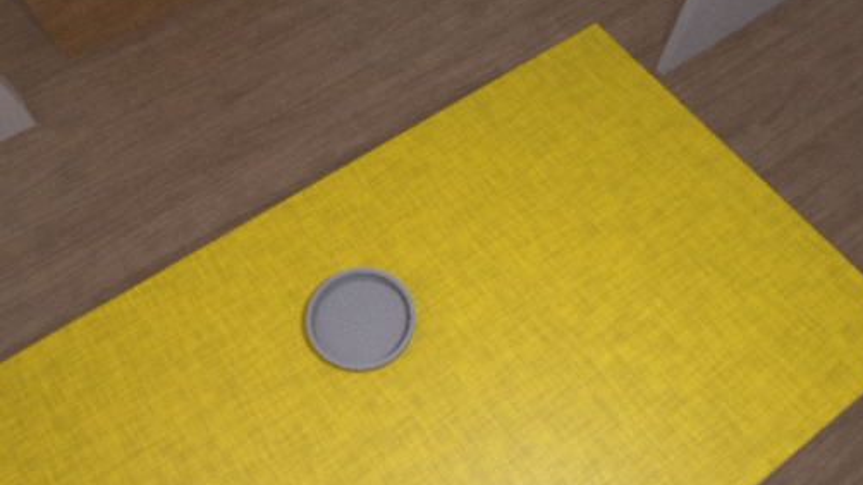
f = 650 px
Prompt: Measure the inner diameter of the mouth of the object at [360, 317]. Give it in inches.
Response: 4.1 in

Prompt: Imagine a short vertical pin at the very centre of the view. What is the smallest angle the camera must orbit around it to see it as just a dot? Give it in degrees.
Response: 28°

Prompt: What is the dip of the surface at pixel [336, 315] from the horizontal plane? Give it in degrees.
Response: 0°

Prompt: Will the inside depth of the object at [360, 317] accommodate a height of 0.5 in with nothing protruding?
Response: yes

